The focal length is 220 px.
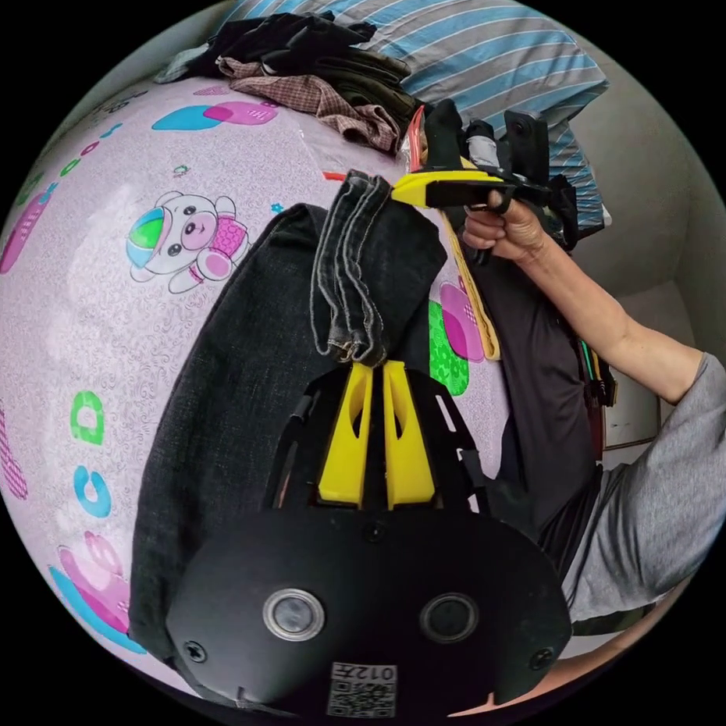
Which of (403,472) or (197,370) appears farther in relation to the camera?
(197,370)

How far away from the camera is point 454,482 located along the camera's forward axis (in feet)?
0.204

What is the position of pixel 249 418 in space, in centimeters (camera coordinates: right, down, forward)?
(-8.2, 3.9, 14.3)

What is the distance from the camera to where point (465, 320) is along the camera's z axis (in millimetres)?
337

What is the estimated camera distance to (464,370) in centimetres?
30.7

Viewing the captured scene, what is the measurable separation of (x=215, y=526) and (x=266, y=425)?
8.7cm

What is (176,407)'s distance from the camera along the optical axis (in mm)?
114

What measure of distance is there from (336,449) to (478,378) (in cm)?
31.9

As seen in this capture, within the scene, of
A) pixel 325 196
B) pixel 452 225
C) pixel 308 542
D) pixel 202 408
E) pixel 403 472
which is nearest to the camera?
pixel 308 542

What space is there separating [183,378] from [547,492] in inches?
20.71

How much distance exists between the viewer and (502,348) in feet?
1.099

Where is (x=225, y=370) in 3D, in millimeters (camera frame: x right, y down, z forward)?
(-99, 5, 141)

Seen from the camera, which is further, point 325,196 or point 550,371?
point 550,371

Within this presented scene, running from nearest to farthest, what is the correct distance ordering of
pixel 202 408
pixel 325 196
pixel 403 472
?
pixel 403 472, pixel 202 408, pixel 325 196

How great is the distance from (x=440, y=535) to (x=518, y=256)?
296 mm

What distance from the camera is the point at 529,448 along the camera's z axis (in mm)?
304

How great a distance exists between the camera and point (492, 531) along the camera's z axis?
0.139ft

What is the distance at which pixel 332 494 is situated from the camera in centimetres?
6.1

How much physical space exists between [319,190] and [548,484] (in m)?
0.589

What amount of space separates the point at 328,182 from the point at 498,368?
426mm

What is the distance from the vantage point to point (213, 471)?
0.119m

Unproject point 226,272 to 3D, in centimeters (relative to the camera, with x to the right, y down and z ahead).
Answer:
(-11.8, -7.8, 15.9)

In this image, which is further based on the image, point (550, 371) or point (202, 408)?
point (550, 371)
